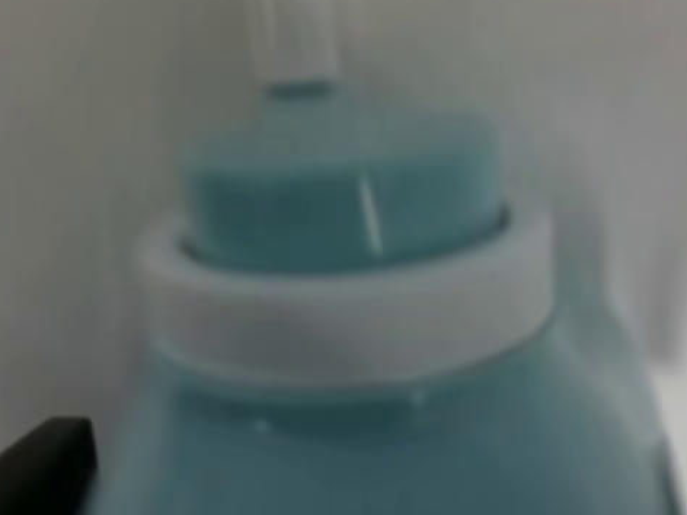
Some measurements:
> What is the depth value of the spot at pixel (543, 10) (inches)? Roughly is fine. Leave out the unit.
5
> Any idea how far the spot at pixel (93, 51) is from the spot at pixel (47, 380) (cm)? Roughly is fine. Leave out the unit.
5
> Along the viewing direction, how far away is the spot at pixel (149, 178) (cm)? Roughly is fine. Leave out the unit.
14
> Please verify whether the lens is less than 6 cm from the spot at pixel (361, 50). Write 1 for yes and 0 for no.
0
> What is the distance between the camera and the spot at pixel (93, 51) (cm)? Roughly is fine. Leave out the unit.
13
